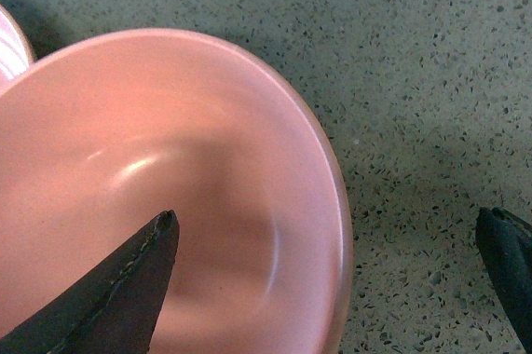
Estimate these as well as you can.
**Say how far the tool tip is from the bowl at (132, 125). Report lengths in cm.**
9.8

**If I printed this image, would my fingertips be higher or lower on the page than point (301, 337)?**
higher

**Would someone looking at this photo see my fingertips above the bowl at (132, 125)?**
no

